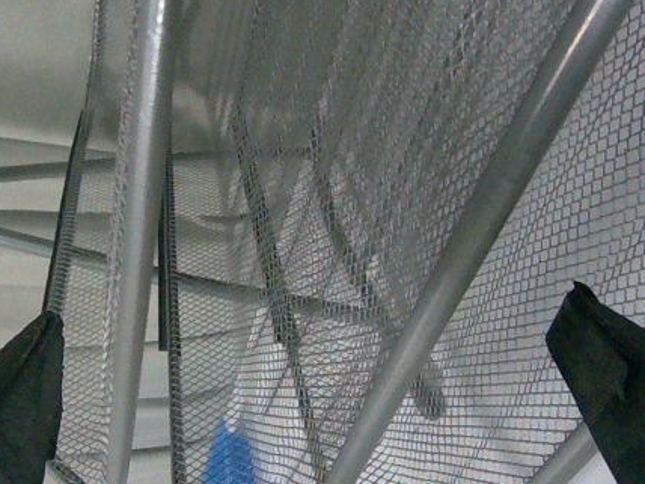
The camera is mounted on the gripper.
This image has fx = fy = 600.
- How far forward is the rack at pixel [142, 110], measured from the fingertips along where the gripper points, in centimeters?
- 2.6 cm forward.
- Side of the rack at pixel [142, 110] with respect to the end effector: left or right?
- The rack at pixel [142, 110]? left.
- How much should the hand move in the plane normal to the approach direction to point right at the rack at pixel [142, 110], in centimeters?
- The gripper should go 2.5 cm left and 2.5 cm up.
